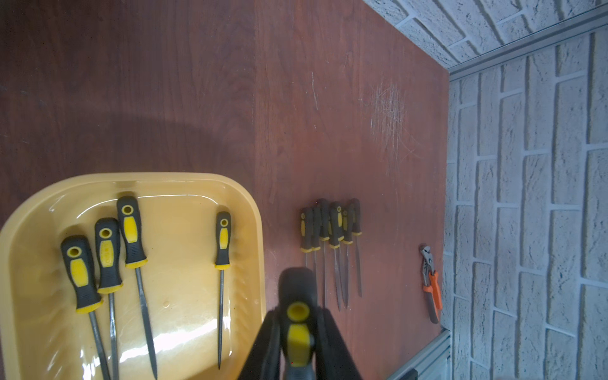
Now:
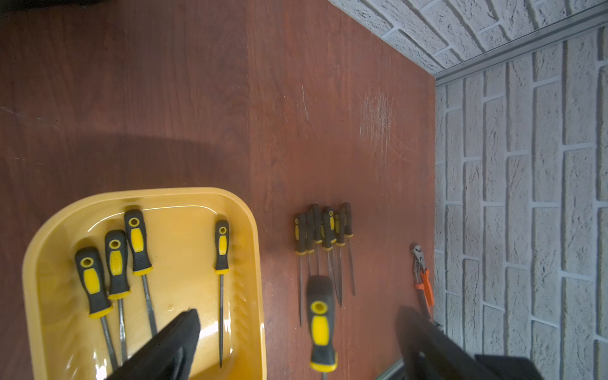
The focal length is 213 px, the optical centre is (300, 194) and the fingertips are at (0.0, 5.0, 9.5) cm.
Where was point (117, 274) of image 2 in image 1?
[108, 266]
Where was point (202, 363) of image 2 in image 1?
[199, 364]
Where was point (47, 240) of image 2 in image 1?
[25, 224]
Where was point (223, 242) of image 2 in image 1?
[225, 236]
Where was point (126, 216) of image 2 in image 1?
[119, 203]
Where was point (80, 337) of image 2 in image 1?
[66, 333]
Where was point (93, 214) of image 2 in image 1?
[83, 200]
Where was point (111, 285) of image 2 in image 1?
[101, 278]
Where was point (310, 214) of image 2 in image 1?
[317, 209]
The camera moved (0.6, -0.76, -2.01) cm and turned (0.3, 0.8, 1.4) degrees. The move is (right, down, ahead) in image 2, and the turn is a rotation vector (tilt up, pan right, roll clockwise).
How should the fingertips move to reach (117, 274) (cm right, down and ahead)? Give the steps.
Match in image 1: (108, 266)
Lens distortion: small
Corrected for the turn = (108, 266) rotated by (-0.3, -0.8, -1.4) degrees = (104, 273)
Shift in x = 104 - 117 = -13 px
Pixels from centre = 104 - 300 = -196 px
Depth = (focal length * move right - pixels from centre * move ahead) / shift = (213 * 0.6 - (-196) * (-2.01)) / (-13) = (127.8 - 393.96) / (-13) = -266.16 / (-13) = 20.5 cm
Right of the camera ~ -17.6 cm
Down from the camera ~ 7.2 cm
Offset = (right, down, depth) - fingertips = (-17.6, 7.2, 20.5) - (0.0, 5.0, 9.5) = (-17.6, 2.2, 11.0) cm
Would the fingertips close on that exact spot? no
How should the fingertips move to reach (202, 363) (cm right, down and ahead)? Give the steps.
Match in image 1: (199, 364)
Lens distortion: small
Corrected for the turn = (199, 364) rotated by (-0.3, -0.8, -1.4) degrees = (199, 369)
Shift in y = 369 - 363 = 6 px, too small to triangulate
Depth by eye ~ 25.8 cm
Right of the camera ~ -11.9 cm
Down from the camera ~ 19.3 cm
Offset = (right, down, depth) - fingertips = (-11.9, 19.3, 25.8) - (0.0, 5.0, 9.5) = (-11.9, 14.3, 16.3) cm
Would the fingertips close on that exact spot? no
